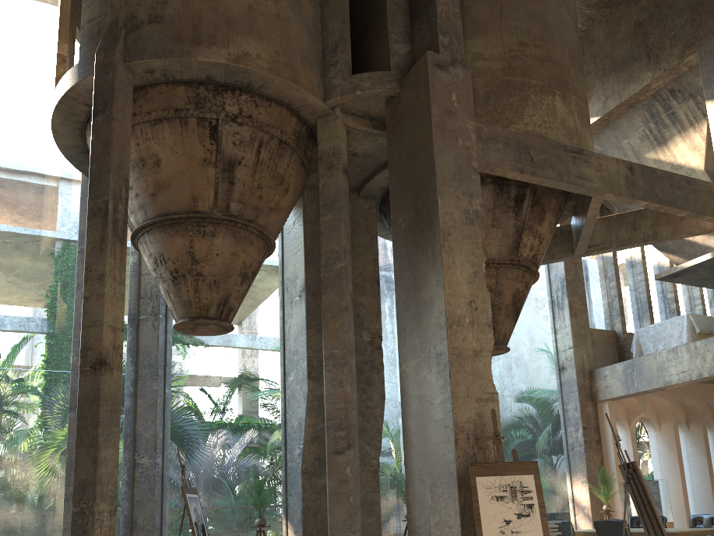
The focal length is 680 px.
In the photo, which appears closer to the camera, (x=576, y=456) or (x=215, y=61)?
(x=215, y=61)

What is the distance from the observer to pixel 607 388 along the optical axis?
47.9 ft

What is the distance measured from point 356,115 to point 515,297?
12.7 ft

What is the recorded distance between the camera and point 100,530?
6.51 m

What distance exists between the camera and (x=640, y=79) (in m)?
14.7

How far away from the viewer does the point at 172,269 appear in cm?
906

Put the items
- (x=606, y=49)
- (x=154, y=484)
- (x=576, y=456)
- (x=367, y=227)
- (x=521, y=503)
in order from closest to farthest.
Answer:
(x=521, y=503)
(x=154, y=484)
(x=367, y=227)
(x=576, y=456)
(x=606, y=49)

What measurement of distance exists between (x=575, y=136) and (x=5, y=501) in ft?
120

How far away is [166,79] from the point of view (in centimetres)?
874

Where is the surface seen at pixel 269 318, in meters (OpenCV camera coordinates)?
(-3.32, 1.92, 26.00)

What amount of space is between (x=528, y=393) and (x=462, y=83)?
47.0 metres

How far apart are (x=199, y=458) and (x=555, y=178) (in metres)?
34.3

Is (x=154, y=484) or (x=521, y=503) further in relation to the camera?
(x=154, y=484)

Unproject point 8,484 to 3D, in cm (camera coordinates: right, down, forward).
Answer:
(-2000, 1231, 3783)

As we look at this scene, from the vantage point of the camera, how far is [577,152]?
10632 millimetres

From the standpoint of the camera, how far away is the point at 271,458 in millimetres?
47454

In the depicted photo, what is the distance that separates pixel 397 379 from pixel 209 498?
16.1m

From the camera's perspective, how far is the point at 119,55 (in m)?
8.38

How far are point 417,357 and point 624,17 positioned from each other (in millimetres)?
10972

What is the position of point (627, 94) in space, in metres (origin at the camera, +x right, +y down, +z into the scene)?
(5.65, -3.57, 14.97)

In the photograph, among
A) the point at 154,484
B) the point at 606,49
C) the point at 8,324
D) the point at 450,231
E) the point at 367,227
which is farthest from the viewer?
the point at 8,324

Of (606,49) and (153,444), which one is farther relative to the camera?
(606,49)

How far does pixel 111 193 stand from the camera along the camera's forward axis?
25.4 feet
